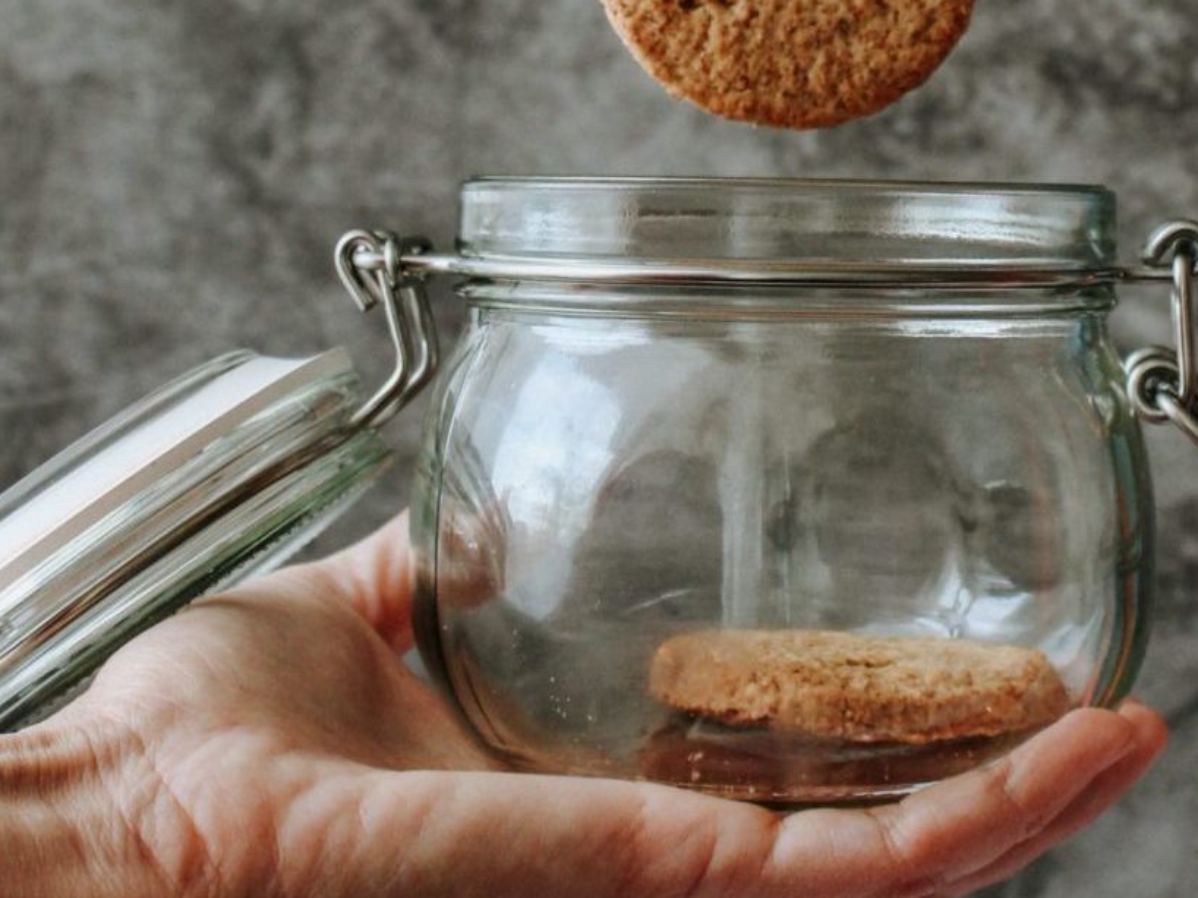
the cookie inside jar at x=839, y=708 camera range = 408mm
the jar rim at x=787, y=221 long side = 94mm
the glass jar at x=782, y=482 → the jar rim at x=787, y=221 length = 38mm
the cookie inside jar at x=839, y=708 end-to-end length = 61mm
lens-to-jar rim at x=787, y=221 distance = 410mm
